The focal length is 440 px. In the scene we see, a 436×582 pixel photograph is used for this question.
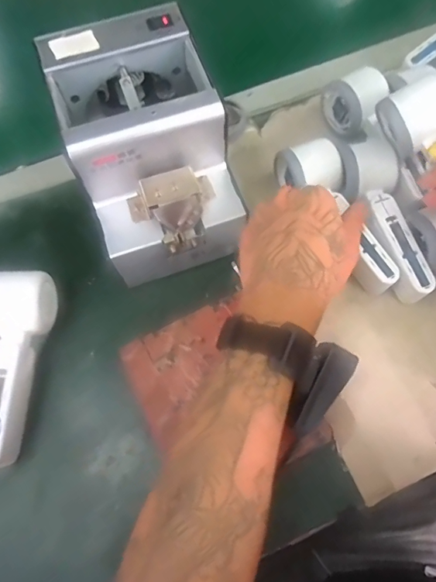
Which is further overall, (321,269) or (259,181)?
(259,181)

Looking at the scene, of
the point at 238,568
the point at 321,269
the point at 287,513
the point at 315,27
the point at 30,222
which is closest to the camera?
the point at 238,568

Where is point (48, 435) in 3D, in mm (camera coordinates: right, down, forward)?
(-147, 125, 382)

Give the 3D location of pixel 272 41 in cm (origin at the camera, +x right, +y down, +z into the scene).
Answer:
(22.2, -101.6, 177.8)

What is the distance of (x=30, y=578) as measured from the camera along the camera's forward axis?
0.36 meters

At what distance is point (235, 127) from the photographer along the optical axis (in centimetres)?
48.3

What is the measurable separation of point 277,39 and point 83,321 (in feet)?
5.78

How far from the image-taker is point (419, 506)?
0.46m

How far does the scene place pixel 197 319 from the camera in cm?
37.8

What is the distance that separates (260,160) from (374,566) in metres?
0.44

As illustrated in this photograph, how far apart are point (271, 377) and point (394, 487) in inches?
6.99

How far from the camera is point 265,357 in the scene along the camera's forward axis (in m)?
0.28

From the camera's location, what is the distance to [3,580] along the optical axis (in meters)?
0.36

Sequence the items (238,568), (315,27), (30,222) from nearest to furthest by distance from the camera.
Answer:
(238,568), (30,222), (315,27)

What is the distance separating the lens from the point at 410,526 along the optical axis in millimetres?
454

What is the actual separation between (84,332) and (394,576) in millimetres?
383

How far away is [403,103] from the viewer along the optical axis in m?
0.38

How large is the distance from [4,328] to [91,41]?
0.25 metres

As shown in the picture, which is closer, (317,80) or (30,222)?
(30,222)

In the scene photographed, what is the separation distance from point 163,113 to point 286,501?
0.33 meters

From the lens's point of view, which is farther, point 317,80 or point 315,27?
point 315,27

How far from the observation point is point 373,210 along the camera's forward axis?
408 millimetres

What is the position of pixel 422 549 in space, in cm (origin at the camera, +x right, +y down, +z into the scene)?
(21.8, 27.6, 46.4)
